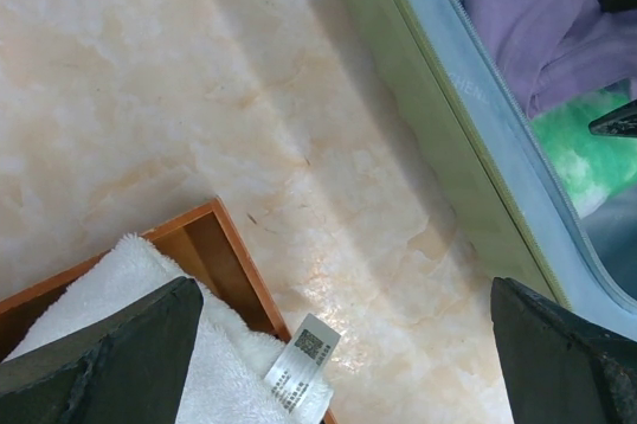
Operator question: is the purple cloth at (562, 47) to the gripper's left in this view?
no
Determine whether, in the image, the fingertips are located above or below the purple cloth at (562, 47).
below
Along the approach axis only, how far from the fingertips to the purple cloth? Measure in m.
around 0.217 m
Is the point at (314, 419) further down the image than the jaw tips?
yes
